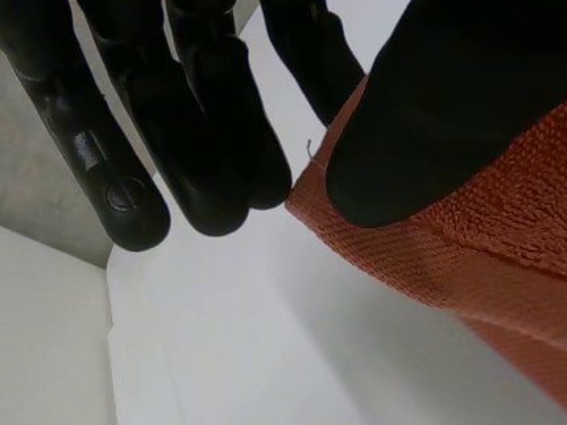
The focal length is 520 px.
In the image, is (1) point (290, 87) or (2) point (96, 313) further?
(2) point (96, 313)

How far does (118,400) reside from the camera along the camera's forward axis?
0.404m

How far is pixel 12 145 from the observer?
0.565m

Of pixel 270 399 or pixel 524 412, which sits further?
pixel 270 399

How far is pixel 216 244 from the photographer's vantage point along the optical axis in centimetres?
38.9

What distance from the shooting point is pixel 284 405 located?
0.799 feet

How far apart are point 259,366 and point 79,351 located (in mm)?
246

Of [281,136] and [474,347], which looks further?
[281,136]

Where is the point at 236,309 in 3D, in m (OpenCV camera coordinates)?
(-0.029, 0.061, 0.320)

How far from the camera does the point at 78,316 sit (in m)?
0.503

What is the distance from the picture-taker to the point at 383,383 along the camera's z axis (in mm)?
204

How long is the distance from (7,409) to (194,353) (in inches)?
5.41

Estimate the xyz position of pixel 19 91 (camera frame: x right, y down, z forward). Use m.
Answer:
(-0.280, -0.128, 0.549)

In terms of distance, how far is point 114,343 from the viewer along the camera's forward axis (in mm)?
474

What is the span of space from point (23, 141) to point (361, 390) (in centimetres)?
50.2

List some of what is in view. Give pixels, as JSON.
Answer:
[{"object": "small round recessed fastener", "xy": [121, 196]}]

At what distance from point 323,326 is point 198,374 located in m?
0.113

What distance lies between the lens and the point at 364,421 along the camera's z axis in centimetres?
20.2
